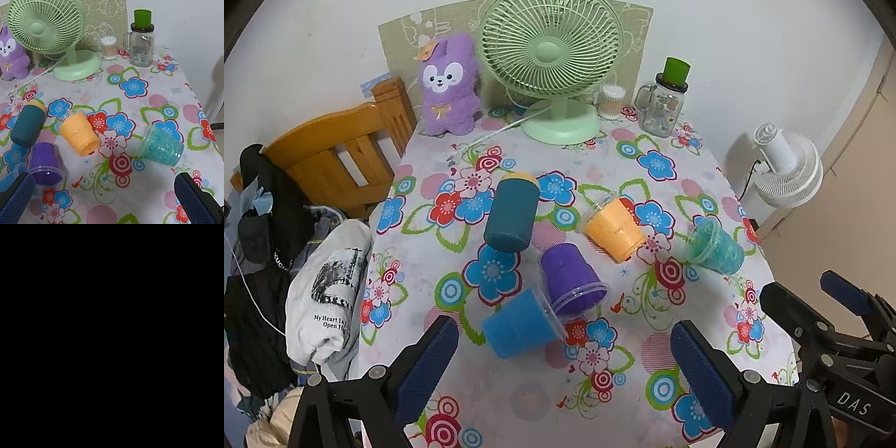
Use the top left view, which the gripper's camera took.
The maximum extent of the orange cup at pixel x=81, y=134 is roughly four inches.
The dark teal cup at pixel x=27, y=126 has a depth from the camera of fifteen inches.
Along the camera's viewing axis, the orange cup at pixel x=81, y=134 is thirteen inches out.
